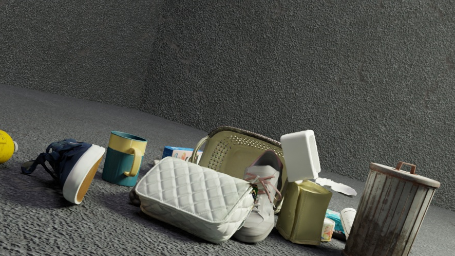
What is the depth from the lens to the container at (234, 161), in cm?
113.1
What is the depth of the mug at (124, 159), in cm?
103.8
